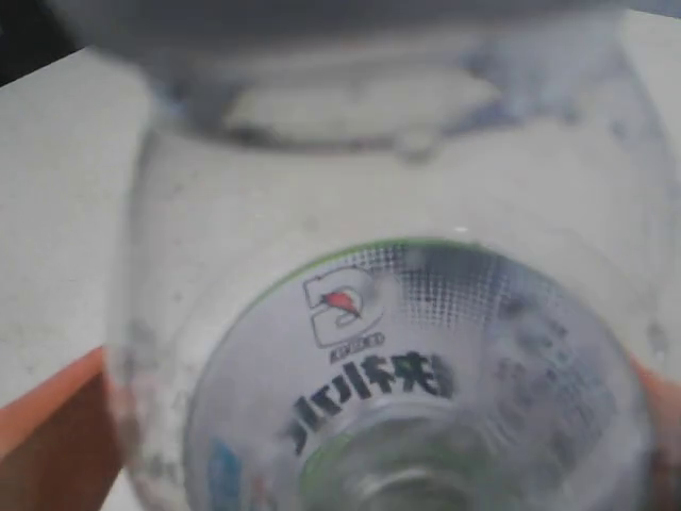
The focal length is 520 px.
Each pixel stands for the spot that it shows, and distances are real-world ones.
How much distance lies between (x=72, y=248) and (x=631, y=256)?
0.324m

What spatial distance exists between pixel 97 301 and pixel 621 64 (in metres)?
0.398

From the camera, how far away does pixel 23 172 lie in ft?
1.344

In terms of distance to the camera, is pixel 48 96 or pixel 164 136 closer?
pixel 164 136

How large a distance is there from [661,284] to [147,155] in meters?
0.337

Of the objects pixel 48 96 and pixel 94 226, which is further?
pixel 48 96

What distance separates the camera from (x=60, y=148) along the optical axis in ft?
1.406

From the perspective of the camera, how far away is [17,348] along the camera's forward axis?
0.282 meters

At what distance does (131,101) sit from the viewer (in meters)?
0.469

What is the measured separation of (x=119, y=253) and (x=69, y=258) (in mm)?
34

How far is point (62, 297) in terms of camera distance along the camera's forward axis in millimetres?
305

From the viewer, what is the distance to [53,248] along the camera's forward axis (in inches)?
13.31

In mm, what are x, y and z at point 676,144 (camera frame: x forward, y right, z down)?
(324, 206, -55)

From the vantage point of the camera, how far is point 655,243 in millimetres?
272

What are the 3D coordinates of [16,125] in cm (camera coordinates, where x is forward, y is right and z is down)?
(46.8, -28.5, -9.6)

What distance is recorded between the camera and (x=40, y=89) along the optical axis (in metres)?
0.513

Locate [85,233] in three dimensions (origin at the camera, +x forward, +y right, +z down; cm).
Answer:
(34.3, -16.5, 0.0)

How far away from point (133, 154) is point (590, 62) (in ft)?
1.167

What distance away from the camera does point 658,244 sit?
271mm

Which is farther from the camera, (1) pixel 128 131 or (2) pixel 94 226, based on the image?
(1) pixel 128 131

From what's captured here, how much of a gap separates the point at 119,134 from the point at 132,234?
13.5 centimetres
